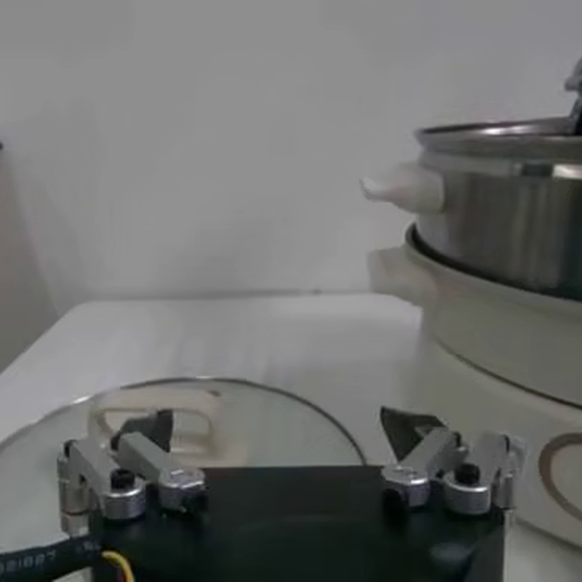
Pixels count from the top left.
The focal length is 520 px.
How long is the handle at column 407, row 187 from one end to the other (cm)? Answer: 4.8
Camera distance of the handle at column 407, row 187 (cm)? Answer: 30.9
